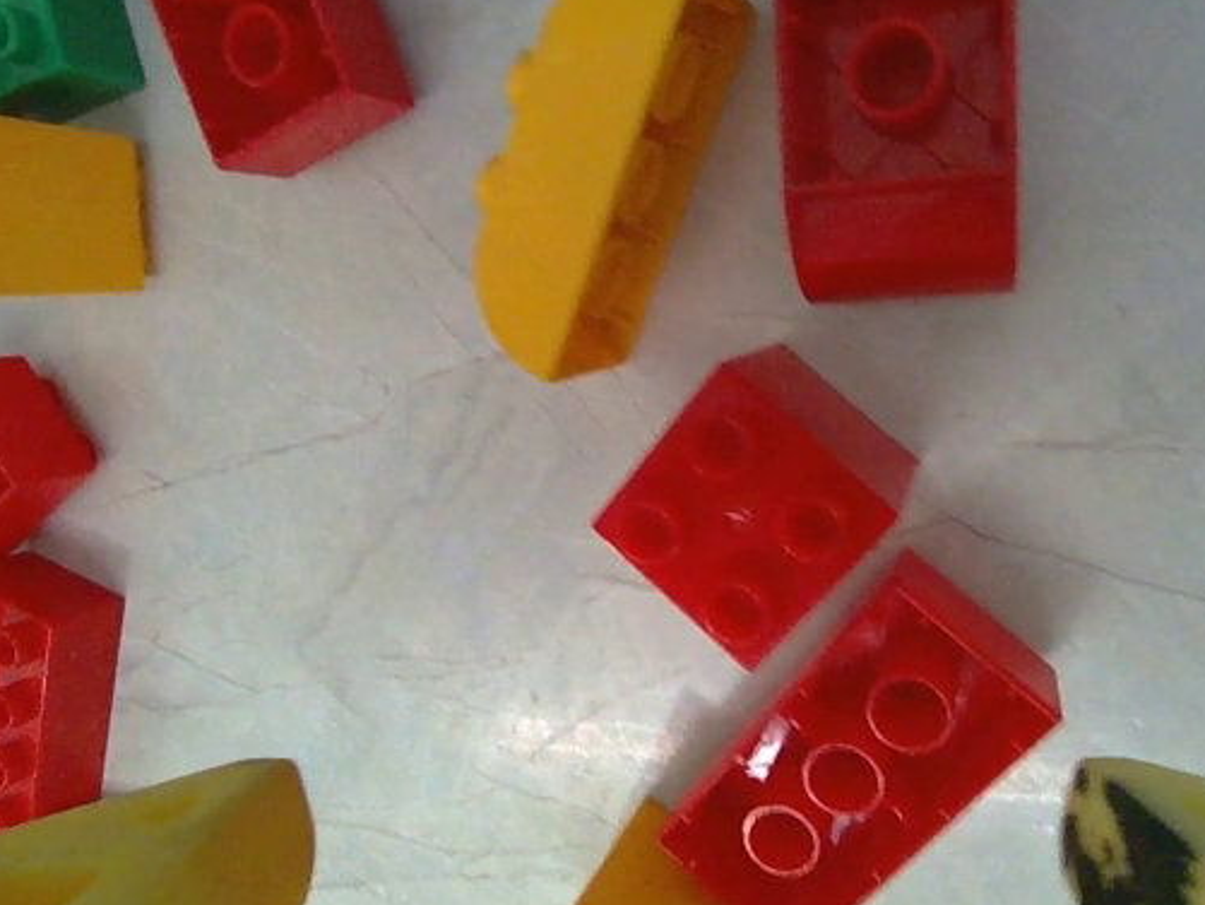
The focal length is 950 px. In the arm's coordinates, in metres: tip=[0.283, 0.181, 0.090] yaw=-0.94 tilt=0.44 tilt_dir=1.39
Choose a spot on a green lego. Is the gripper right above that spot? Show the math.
Green lego: at (22, 34)
Where the gripper would land: (776, 662)
Offset right in the picture ≈ -0.145 m
Offset up in the picture ≈ 0.101 m
Picture right, in the arm's axes = (cos(yaw), sin(yaw)) = (cos(-0.94), sin(-0.94)) = (0.590, -0.808)
Picture up, in the arm's axes = (-sin(yaw), cos(yaw)) = (0.808, 0.590)
Move = offset right × picture right + offset up × picture up = -0.145 × (0.590, -0.808) + 0.101 × (0.808, 0.590) = (-0.004, 0.177) m
Target = tip + move = (0.283, 0.181) + (-0.004, 0.177) = (0.279, 0.358) m
Distance to move = √((-0.004)² + 0.177²) = 0.177 m
Lined up (within 0.02 m)? 0.177 ≥ 0.02, so no
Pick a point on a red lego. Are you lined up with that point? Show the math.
Red lego: at (919, 701)
Where the gripper would land: (776, 662)
Offset right in the picture ≈ 0.019 m
Offset up in the picture ≈ -0.011 m
Picture right, in the arm's axes = (cos(yaw), sin(yaw)) = (cos(-0.94), sin(-0.94)) = (0.590, -0.808)
Picture up, in the arm's axes = (-sin(yaw), cos(yaw)) = (0.808, 0.590)
Move = offset right × picture right + offset up × picture up = 0.019 × (0.590, -0.808) + (-0.011) × (0.808, 0.590) = (0.002, -0.022) m
Target = tip + move = (0.283, 0.181) + (0.002, -0.022) = (0.285, 0.159) m
Distance to move = √(0.002² + (-0.022)²) = 0.022 m
Lined up (within 0.02 m)? 0.022 ≥ 0.02, so no
